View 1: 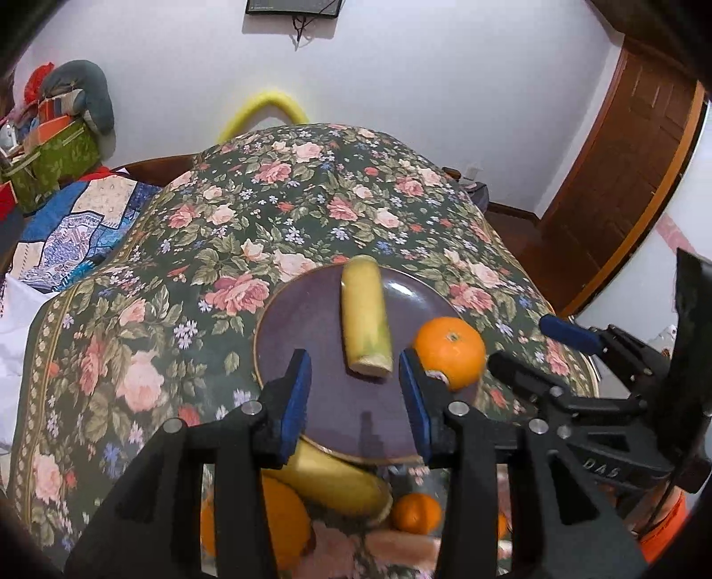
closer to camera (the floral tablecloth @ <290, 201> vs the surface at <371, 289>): The surface at <371, 289>
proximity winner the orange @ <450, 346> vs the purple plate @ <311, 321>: The orange
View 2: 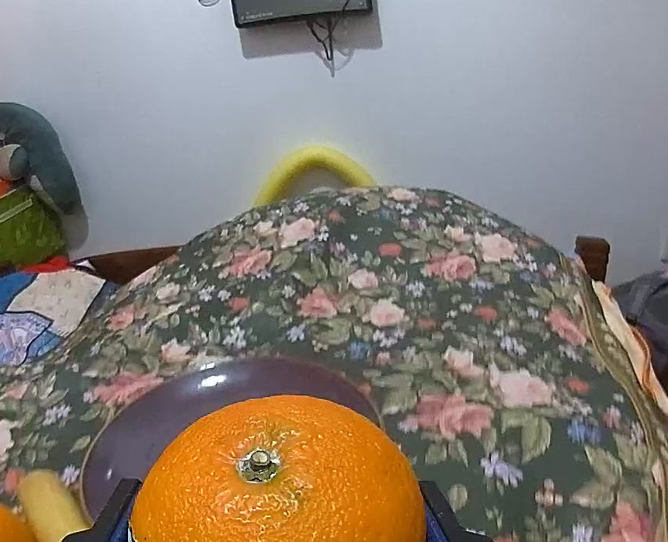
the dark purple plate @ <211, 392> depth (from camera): 34 centimeters
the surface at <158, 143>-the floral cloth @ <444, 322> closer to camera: The floral cloth @ <444, 322>
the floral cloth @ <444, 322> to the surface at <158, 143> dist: 137 centimeters
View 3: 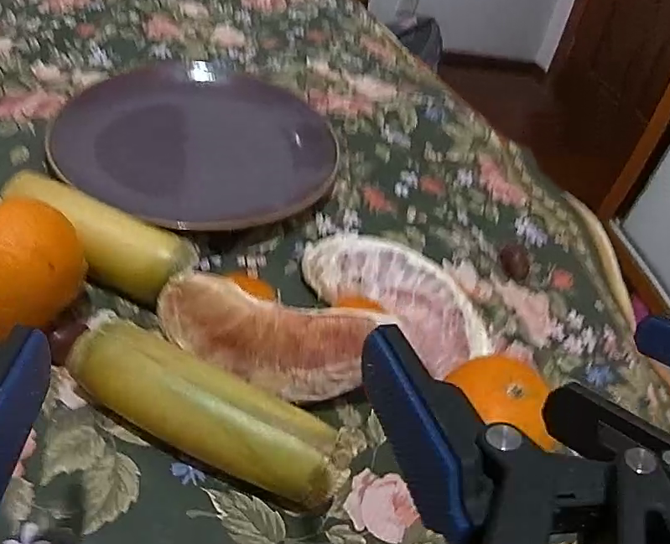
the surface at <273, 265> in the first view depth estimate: 29 centimeters
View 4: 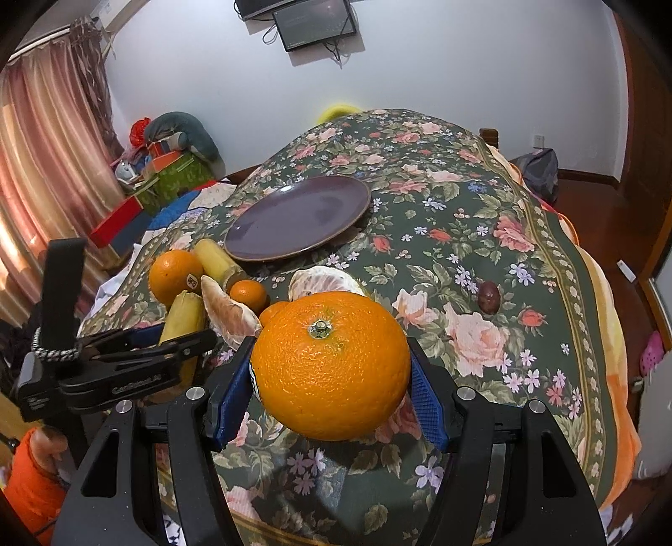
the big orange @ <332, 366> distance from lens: 8 centimeters
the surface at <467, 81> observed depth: 96 centimeters
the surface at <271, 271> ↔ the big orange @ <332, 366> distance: 20 centimeters
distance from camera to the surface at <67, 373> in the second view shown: 37 centimeters
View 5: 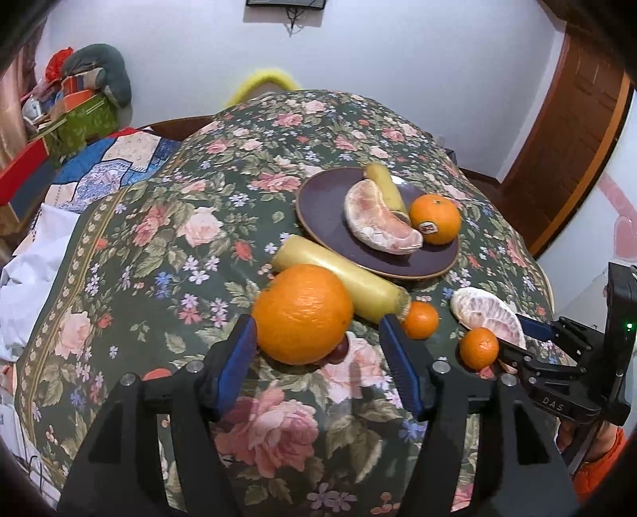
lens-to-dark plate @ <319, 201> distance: 27 centimeters
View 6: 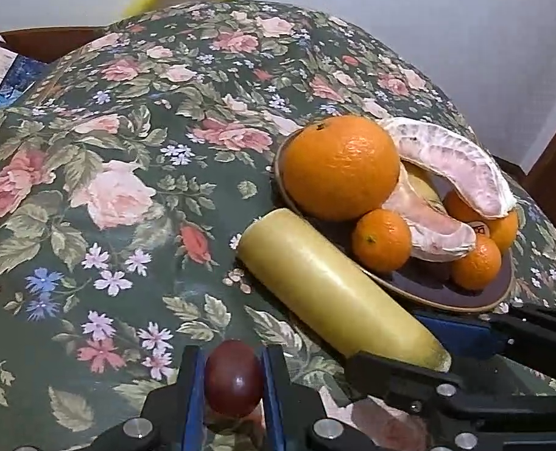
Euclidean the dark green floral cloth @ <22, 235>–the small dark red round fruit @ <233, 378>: 12 centimeters
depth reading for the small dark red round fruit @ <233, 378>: 10 centimeters
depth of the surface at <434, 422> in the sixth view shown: 11 centimeters
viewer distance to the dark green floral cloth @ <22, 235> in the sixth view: 15 centimeters
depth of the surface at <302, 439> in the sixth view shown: 7 centimeters
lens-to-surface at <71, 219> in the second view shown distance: 167 centimeters
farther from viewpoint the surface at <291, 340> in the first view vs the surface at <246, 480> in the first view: The surface at <291, 340> in the first view
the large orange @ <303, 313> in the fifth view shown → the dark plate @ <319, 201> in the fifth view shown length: 17 centimeters
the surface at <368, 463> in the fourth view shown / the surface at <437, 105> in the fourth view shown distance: 159 centimeters
